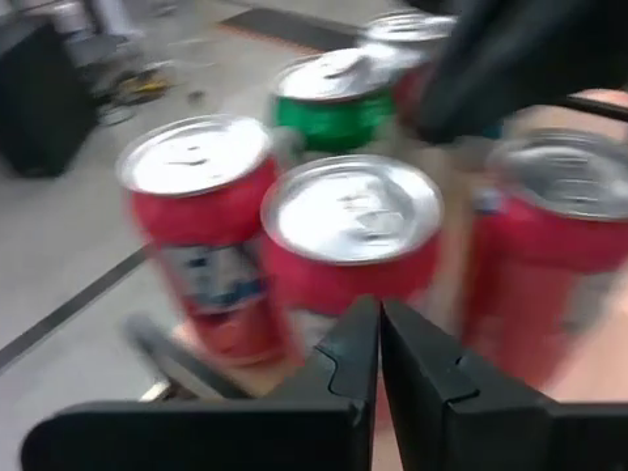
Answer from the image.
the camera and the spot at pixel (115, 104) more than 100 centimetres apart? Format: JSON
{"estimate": true}
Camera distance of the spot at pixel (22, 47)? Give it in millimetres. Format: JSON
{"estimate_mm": 1853}
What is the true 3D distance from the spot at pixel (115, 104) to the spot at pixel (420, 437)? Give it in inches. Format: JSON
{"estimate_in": 113.1}
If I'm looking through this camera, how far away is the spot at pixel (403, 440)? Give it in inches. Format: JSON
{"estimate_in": 3.1}
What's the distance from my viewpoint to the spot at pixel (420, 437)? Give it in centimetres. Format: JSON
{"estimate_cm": 6.9}
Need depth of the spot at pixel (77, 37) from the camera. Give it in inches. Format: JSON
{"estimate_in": 114.3}
